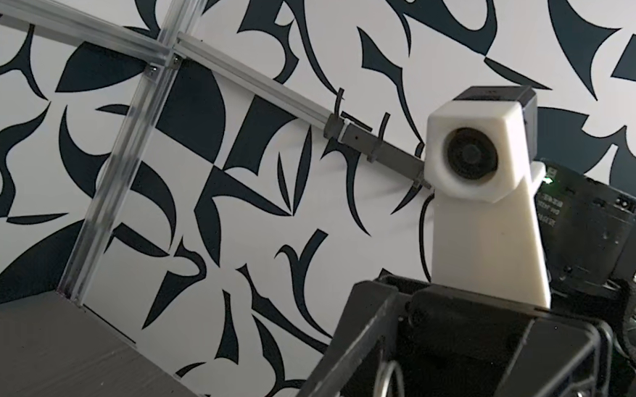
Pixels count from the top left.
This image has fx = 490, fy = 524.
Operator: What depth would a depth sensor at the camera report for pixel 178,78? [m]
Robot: 0.85 m
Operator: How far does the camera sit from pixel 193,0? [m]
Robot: 0.82 m
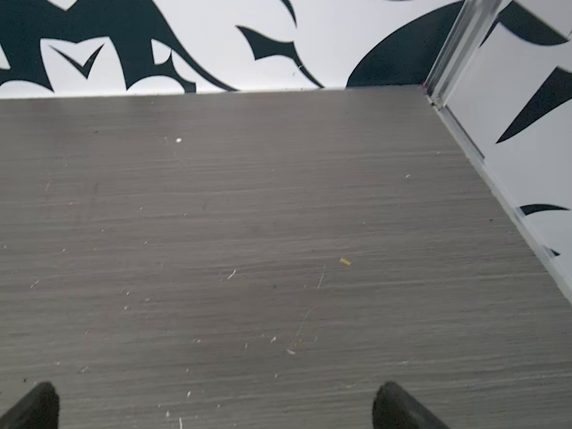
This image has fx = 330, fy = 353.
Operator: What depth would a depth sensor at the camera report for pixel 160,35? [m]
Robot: 0.47 m
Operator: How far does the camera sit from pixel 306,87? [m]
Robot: 0.59 m
